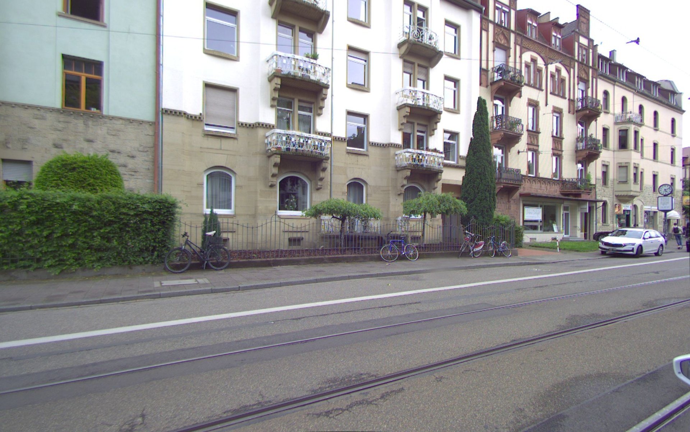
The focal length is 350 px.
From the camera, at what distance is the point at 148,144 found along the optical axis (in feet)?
47.9

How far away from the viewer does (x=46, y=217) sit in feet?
27.3

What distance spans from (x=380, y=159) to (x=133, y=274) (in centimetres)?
1462

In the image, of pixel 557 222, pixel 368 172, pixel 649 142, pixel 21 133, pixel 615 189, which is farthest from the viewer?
pixel 649 142

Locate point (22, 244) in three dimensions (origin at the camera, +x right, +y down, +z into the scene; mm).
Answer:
(-7485, 585, 8148)

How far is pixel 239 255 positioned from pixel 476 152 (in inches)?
470

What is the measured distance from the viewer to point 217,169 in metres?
16.4

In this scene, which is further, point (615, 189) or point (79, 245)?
point (615, 189)

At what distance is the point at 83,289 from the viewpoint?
7504mm

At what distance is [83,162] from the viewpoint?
31.8 feet

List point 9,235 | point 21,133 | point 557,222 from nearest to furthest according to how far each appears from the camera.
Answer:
point 9,235 < point 21,133 < point 557,222

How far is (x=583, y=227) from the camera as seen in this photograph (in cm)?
3353

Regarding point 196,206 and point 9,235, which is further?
point 196,206

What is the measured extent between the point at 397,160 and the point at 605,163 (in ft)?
86.5

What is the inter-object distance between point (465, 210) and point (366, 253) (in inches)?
265

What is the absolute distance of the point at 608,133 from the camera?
34967mm

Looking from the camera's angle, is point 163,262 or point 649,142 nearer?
point 163,262

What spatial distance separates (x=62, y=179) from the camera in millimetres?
9290

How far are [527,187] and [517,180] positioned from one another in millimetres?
2891

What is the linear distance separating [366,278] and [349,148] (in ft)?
37.1

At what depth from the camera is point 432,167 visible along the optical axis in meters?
20.9

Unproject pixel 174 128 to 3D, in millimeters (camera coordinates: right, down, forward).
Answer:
(-7310, -3655, 14926)

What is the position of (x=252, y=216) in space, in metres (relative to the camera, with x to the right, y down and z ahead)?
(-4.47, -0.08, 16.63)
